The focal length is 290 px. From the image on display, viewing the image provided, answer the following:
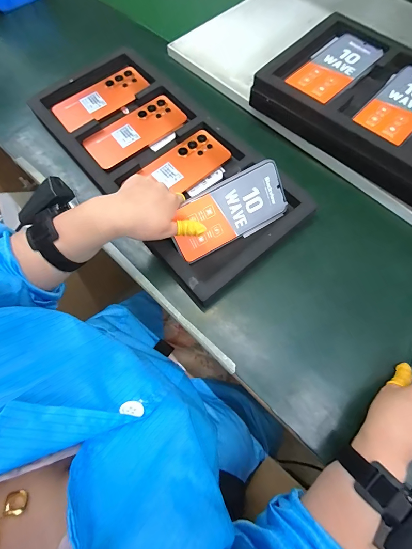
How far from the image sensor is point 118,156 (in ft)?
1.58

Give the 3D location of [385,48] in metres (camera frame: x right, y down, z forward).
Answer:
(0.287, -0.361, 0.471)

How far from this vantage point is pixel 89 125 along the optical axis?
49.7cm

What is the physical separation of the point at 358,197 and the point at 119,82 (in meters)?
0.47

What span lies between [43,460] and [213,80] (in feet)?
1.96

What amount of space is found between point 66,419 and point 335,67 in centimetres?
57.8

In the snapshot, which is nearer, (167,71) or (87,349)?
(87,349)

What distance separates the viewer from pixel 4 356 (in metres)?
0.22

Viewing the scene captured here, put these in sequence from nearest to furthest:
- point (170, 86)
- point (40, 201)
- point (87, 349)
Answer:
point (87, 349) → point (40, 201) → point (170, 86)

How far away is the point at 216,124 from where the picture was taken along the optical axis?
48.0 cm

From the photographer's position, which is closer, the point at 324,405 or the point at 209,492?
the point at 209,492

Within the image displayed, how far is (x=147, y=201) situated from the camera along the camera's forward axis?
1.134 feet

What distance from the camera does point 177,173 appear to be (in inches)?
18.36

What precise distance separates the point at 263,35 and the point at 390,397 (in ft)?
2.28

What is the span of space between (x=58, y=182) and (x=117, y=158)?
149 millimetres

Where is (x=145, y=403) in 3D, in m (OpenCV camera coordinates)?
(-0.053, 0.113, 0.259)

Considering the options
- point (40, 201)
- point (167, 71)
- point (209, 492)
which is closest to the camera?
point (209, 492)

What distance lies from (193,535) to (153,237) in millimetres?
275

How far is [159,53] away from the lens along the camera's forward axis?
0.59 m

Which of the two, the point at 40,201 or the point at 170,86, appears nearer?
the point at 40,201

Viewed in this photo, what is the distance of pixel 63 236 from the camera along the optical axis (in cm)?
32.8

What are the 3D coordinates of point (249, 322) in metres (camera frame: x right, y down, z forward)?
(0.063, 0.070, 0.431)

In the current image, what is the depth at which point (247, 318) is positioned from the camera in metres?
0.43
